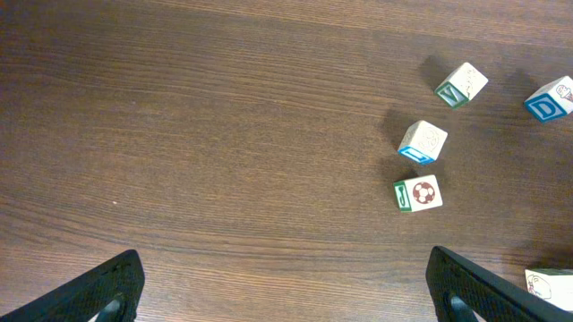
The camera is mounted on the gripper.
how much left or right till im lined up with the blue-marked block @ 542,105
Right by 27.2 centimeters.

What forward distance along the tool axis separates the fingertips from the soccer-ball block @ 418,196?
Approx. 16.0 centimeters.

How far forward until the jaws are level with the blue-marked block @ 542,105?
Approx. 23.1 centimeters.

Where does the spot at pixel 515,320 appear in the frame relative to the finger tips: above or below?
Below.

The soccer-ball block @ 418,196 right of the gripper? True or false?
True.

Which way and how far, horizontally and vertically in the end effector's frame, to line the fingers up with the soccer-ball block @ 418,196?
Right by 12.4 centimeters; down by 7.7 centimeters.

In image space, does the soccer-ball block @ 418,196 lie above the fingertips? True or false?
True.

